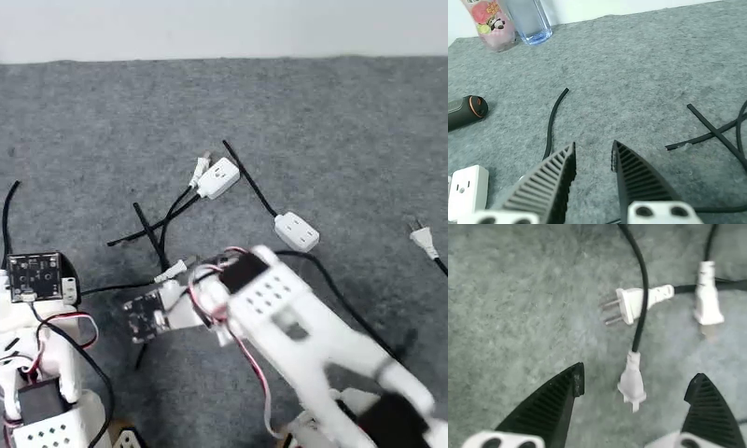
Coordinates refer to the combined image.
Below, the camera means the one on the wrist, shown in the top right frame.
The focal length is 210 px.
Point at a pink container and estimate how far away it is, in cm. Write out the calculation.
Location: (492, 21)
Edges: (476, 27), (507, 11)
Span in pixels = sqrt((507 - 476)**2 + (27 - 11)**2) = 35 px
Actual span ~ 6.4 cm
Distance from the camera = focal length * actual span / span in pixels = 210 * 6.4 / 35 = 38.4 cm
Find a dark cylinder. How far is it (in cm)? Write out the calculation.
Location: (464, 112)
Edges: (461, 98), (469, 123)
Span in pixels = sqrt((469 - 461)**2 + (123 - 98)**2) = 26 px
Actual span ~ 3.6 cm
Distance from the camera = focal length * actual span / span in pixels = 210 * 3.6 / 26 = 29.1 cm
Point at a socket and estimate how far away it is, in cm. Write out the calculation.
Location: (467, 191)
Edges: (466, 213), (470, 167)
Span in pixels = sqrt((470 - 466)**2 + (213 - 167)**2) = 46 px
Actual span ~ 4.6 cm
Distance from the camera = focal length * actual span / span in pixels = 210 * 4.6 / 46 = 21.0 cm
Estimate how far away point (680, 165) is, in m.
0.20
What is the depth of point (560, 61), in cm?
35.3
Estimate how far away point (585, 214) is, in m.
0.19
